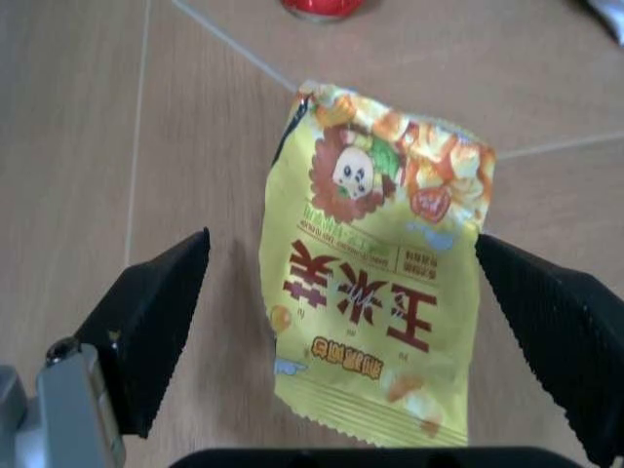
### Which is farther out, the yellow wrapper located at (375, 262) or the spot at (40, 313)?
the spot at (40, 313)

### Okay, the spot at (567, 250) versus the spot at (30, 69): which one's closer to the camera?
the spot at (567, 250)

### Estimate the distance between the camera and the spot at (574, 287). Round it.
about 8 centimetres

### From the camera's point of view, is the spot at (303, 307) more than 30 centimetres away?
no

